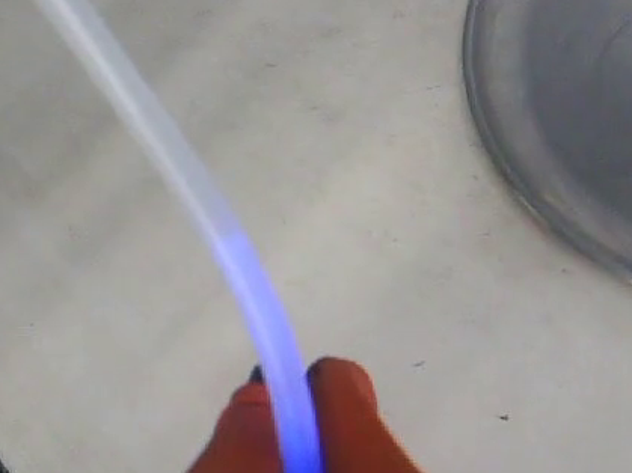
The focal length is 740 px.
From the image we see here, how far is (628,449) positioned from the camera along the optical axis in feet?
0.940

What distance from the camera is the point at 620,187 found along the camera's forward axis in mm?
322

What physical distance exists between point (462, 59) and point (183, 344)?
191mm

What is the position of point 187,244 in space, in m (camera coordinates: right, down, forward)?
(-0.064, 0.004, 0.367)

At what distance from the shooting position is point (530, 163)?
33.3 cm

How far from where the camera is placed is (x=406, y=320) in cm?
32.6

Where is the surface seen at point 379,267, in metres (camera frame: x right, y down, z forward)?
(0.029, 0.014, 0.337)

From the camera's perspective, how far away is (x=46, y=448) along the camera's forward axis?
0.350 m

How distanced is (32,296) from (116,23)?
165mm

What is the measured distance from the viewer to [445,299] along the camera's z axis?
32.4cm

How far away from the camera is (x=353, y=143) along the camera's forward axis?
1.188 ft

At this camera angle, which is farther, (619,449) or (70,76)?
(70,76)

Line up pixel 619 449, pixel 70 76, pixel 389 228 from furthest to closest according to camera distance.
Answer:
pixel 70 76 > pixel 389 228 > pixel 619 449

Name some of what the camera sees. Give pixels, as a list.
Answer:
- stick (148, 125)

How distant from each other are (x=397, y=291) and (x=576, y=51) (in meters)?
0.141

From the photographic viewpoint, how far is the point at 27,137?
418mm

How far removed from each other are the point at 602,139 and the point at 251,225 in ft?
0.543

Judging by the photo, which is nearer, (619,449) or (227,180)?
(619,449)
